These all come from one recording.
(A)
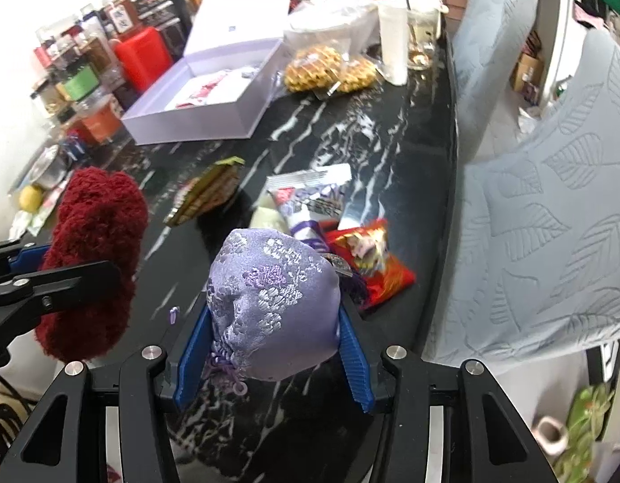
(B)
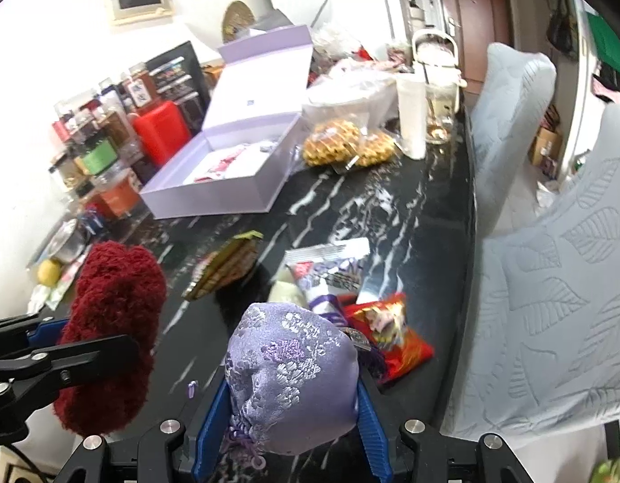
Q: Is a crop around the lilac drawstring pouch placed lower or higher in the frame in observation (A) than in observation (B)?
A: Higher.
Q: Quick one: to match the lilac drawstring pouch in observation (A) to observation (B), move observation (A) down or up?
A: Down.
